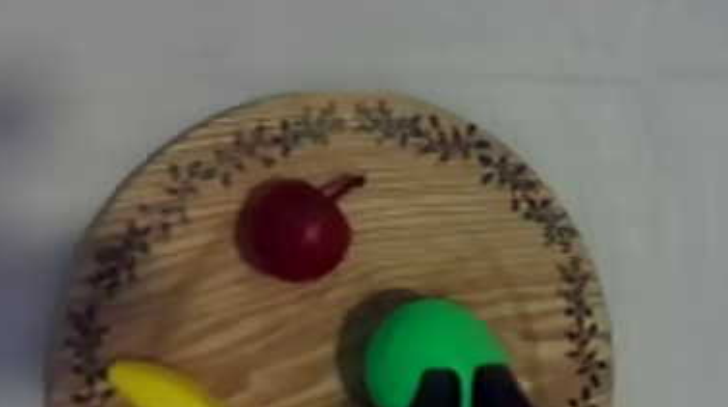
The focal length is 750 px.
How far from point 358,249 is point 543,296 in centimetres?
11.8

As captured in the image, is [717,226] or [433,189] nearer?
[433,189]

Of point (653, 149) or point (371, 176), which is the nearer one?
point (371, 176)

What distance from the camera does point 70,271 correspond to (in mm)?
361

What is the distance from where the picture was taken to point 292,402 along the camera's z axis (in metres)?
0.389

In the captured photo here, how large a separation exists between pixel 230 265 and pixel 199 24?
0.135m

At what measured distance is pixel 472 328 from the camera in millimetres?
368

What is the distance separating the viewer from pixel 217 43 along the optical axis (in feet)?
1.328

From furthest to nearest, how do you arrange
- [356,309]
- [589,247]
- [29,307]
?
1. [589,247]
2. [356,309]
3. [29,307]

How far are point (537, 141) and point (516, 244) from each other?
0.226 feet

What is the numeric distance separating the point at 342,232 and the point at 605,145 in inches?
8.13

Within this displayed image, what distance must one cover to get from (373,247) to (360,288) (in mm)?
24

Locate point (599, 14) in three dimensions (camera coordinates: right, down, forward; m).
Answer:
(0.160, -0.133, 0.489)

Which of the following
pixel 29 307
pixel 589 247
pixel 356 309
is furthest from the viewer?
pixel 589 247

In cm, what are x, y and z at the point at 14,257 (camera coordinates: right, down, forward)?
(-18.2, 2.5, 35.6)

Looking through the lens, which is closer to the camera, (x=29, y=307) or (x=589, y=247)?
(x=29, y=307)

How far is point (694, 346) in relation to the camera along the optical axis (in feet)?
1.563

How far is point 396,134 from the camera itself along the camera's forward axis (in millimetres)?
420

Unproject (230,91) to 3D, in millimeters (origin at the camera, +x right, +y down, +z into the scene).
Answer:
(-74, -62, 404)

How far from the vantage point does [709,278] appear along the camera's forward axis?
0.489 meters

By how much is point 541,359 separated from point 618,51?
0.721 feet

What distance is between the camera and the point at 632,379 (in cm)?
45.7

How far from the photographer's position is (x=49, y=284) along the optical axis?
0.360 m
